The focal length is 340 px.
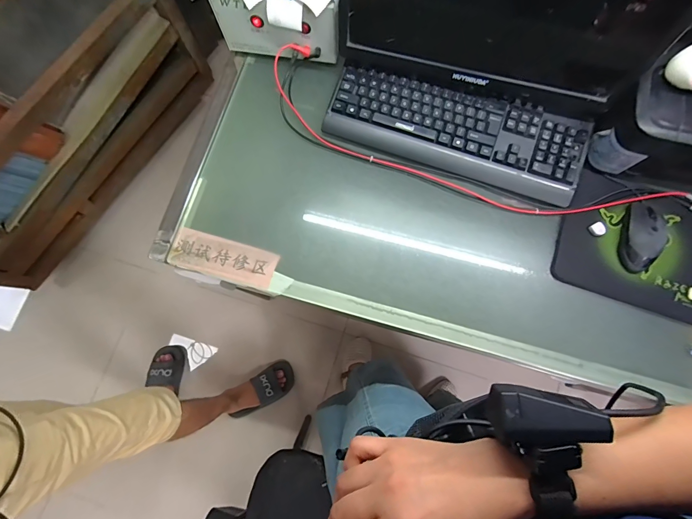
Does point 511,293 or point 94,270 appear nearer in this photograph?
point 511,293

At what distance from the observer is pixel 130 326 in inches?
51.40

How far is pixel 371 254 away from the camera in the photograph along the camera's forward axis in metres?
0.554

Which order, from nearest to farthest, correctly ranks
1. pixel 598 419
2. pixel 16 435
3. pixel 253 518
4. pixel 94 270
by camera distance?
pixel 598 419 → pixel 16 435 → pixel 253 518 → pixel 94 270

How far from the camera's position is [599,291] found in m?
0.542

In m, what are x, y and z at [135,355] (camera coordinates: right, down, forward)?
(-0.776, 0.355, 1.240)

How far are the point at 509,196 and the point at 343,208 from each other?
282mm

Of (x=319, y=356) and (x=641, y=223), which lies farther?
(x=319, y=356)

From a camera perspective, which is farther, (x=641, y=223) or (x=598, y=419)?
(x=641, y=223)

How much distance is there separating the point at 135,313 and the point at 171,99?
82.8 cm

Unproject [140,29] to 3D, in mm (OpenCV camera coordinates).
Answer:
(-620, -694, 1011)

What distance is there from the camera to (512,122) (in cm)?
55.8

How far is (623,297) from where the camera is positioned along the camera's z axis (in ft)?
1.774

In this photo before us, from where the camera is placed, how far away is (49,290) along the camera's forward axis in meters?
1.200

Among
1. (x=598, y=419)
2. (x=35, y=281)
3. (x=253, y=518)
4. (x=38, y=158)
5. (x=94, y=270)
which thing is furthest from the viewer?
(x=94, y=270)

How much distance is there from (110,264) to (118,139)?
47.6 centimetres

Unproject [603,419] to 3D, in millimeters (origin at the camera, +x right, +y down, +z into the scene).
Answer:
(166, 104, 217)

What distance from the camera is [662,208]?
1.833ft

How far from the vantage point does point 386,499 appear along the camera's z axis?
0.745ft

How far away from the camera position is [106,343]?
49.21 inches

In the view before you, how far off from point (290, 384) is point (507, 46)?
134.7 cm

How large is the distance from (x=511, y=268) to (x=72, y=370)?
1403 mm

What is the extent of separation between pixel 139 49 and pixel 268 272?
97.0 centimetres
